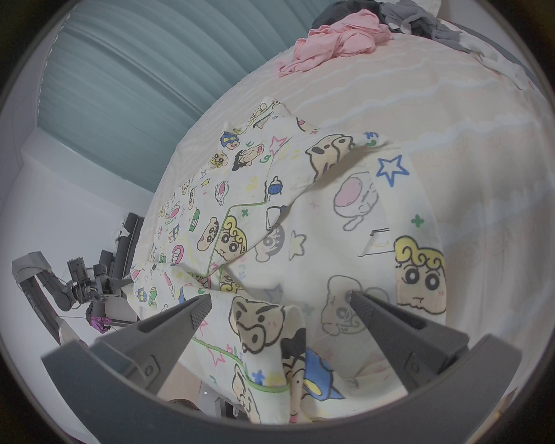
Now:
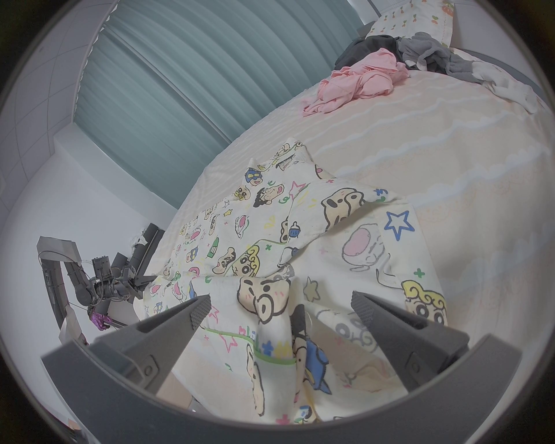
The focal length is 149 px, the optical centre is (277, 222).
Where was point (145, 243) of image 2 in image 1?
[127, 234]
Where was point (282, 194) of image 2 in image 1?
[263, 154]
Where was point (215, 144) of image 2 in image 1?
[185, 118]
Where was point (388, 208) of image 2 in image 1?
[379, 154]
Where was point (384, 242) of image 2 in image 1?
[377, 189]
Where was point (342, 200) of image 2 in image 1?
[330, 146]
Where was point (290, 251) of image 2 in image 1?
[277, 211]
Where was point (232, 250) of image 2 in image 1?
[215, 219]
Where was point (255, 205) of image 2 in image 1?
[234, 168]
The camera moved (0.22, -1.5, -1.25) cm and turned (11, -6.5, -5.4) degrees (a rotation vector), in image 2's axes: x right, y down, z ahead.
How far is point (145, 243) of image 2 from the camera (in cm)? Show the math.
Match in image 1: (127, 234)
Lens distortion: too large to triangulate
Depth by eye ~ 174.7 cm
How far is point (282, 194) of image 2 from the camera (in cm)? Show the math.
Match in image 1: (263, 154)
Lens distortion: small
Corrected for the turn = (263, 154) rotated by (-11, 6.5, 5.4) degrees = (285, 186)
Shift in y = 186 - 194 = -8 px, too small to triangulate
Depth by eye ~ 22.7 cm
